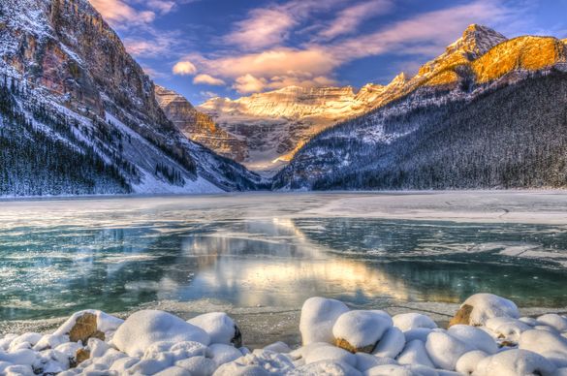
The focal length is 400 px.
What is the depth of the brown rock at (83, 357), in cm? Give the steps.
Endpoints: (80, 348), (80, 363)
Actual size ≈ 21.8 cm
Size in pixels = 363 − 348 = 15 px
Distance = focal length × actual size ÷ size in pixels = 400 × 21.8 ÷ 15 = 581.3 cm
